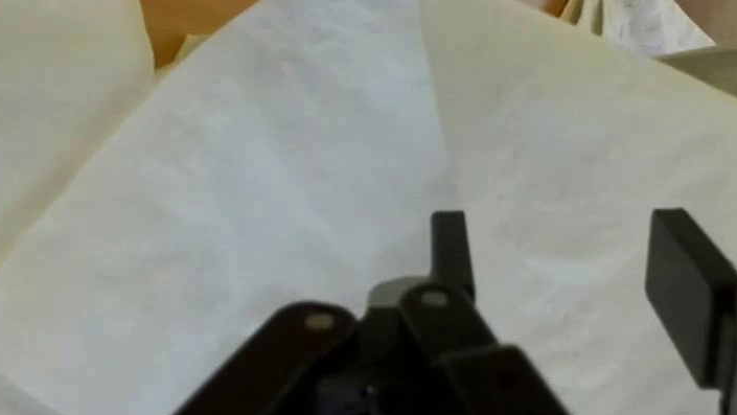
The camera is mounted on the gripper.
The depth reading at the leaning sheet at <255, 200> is 21 cm.
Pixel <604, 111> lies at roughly 19 cm from the camera.
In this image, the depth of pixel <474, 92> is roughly 18 cm.
